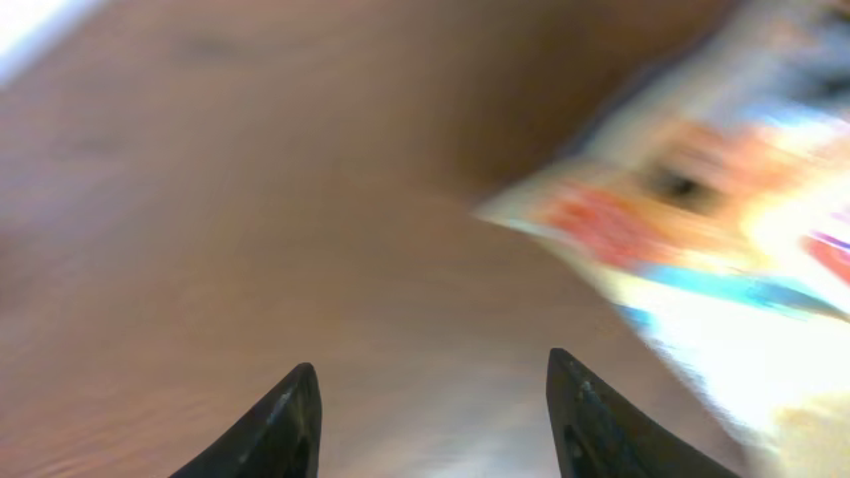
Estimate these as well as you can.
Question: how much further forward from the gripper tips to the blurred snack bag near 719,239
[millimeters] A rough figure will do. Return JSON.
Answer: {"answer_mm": 78}

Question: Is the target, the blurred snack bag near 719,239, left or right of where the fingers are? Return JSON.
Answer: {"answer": "right"}

